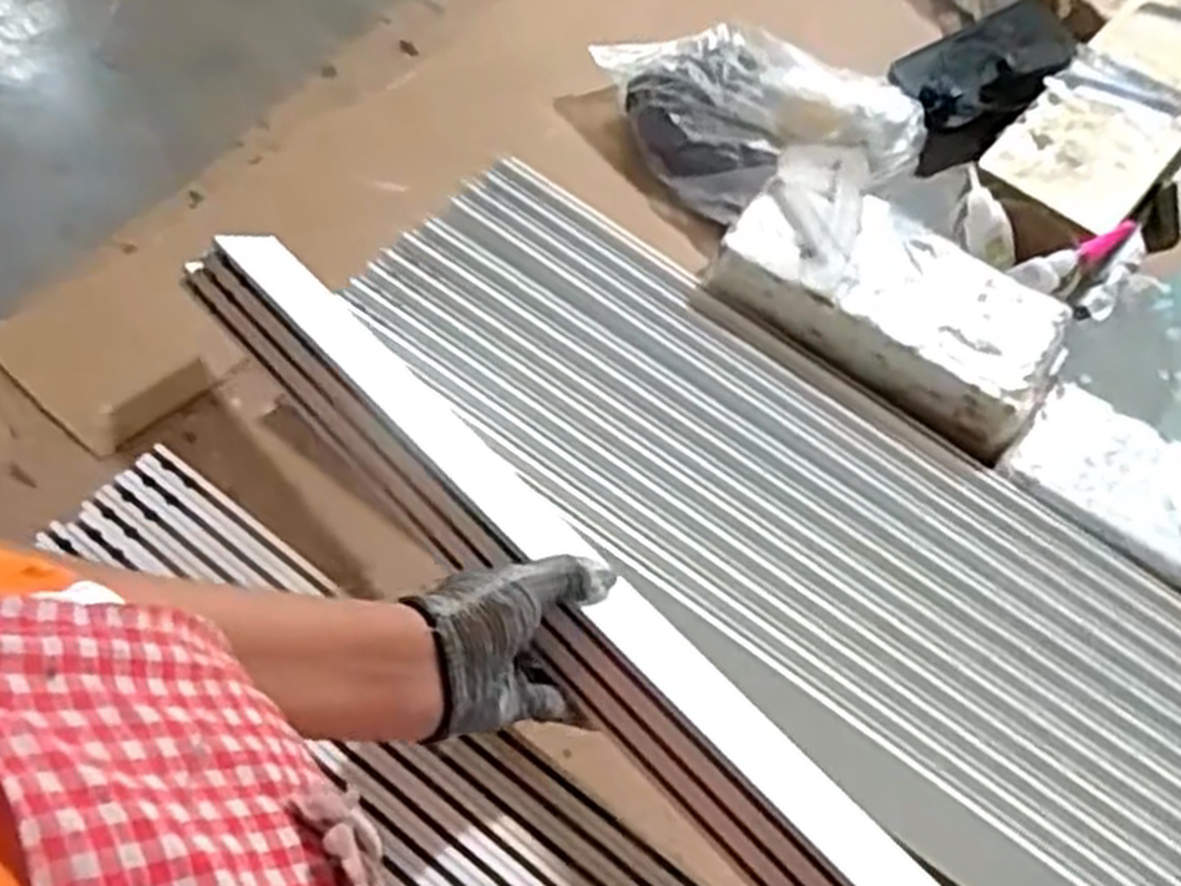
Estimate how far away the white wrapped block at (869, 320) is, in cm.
72.8
